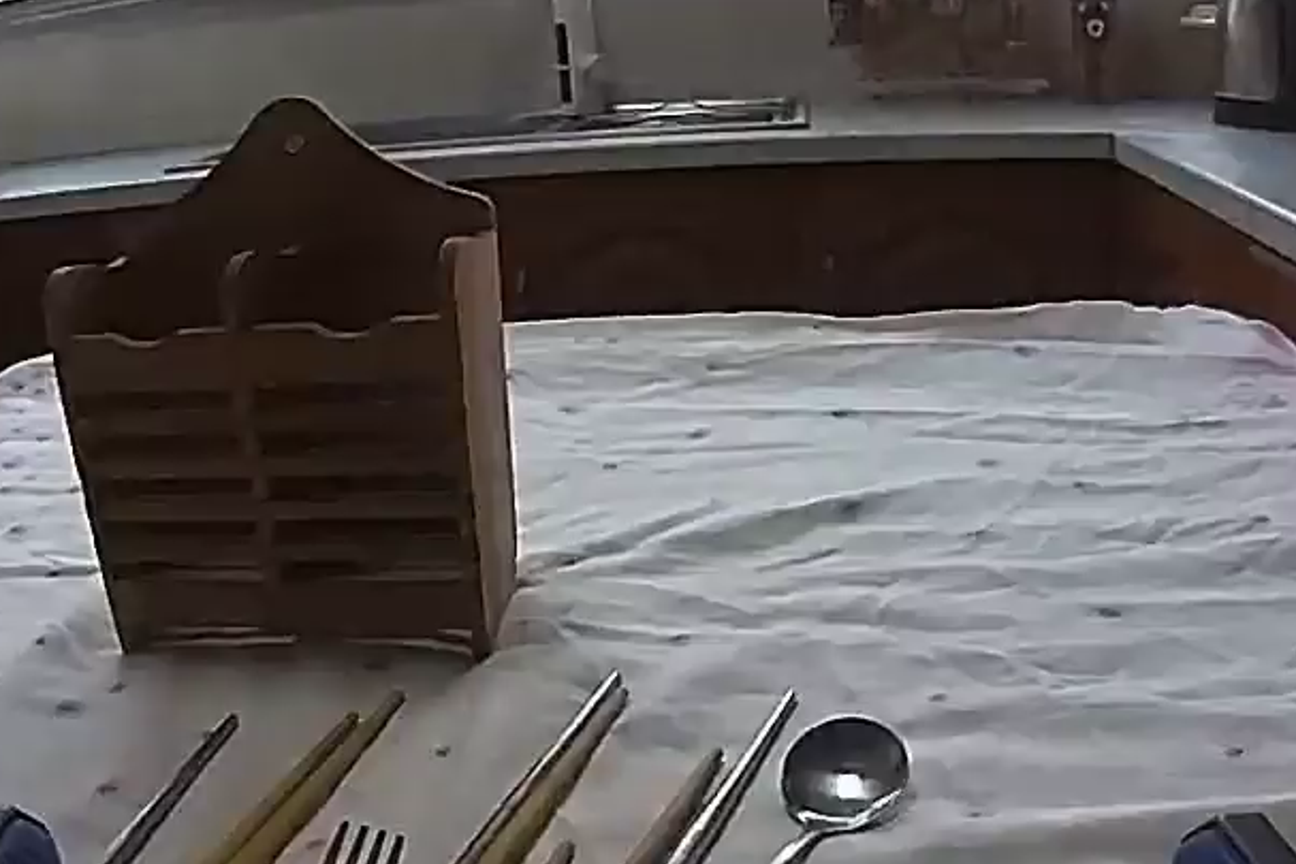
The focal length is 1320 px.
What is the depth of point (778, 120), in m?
1.55
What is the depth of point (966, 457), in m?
0.58
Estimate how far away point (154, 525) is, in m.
0.44
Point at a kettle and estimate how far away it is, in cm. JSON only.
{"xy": [1277, 43], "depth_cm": 133.5}
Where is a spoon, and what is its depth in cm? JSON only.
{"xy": [850, 775], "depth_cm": 34.6}
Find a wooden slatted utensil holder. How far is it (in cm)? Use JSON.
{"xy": [280, 389], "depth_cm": 42.1}
